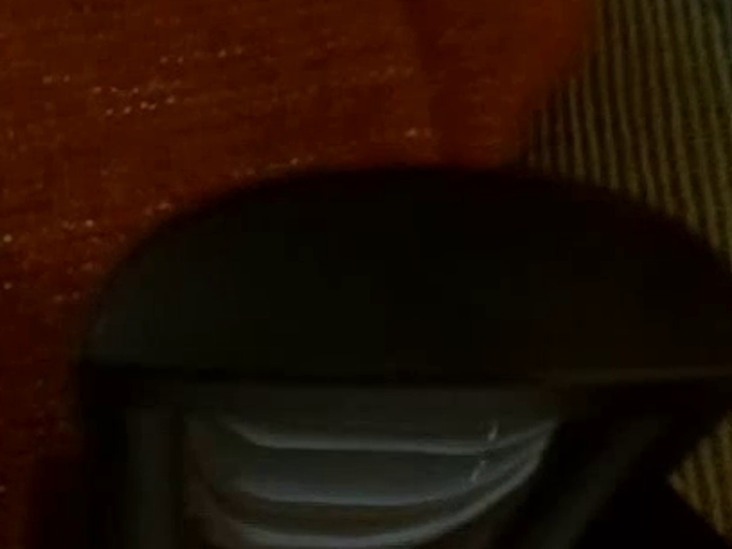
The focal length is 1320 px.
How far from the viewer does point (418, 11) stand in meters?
0.330

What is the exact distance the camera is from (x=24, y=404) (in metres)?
0.271

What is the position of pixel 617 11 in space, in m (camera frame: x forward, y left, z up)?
(0.491, -0.084, 0.090)

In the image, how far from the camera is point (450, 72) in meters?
0.321

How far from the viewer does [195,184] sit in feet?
0.936

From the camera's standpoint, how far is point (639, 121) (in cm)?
46.3

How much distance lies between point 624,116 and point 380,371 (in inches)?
14.98

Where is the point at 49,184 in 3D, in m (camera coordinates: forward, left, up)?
(0.279, 0.068, 0.020)

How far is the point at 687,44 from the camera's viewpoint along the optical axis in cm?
47.9

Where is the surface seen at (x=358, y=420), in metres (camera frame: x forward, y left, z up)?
(0.104, 0.001, -0.011)

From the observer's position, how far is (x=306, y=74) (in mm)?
299

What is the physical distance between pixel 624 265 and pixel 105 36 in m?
0.213

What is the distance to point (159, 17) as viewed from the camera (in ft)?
0.984

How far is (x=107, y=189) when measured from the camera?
28.1cm
